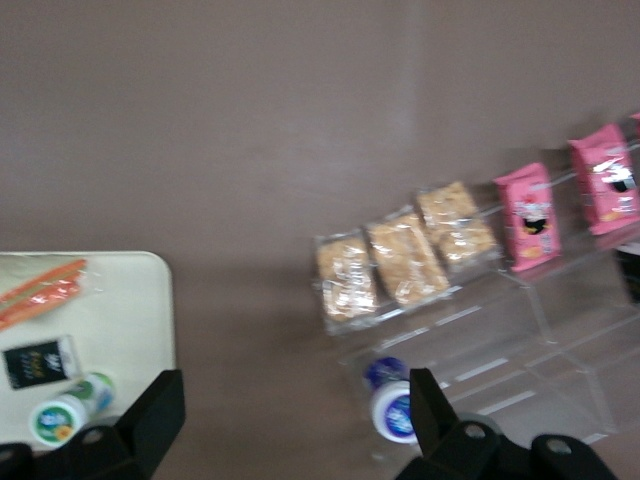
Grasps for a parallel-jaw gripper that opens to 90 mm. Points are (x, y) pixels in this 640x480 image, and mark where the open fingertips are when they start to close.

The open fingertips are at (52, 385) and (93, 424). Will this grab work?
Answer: Yes

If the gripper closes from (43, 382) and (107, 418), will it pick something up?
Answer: Yes

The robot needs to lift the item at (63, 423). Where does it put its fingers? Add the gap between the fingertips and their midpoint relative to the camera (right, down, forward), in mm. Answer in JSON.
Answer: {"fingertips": [[49, 387], [89, 428]], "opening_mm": 70, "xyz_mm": [-309, 204, 464]}

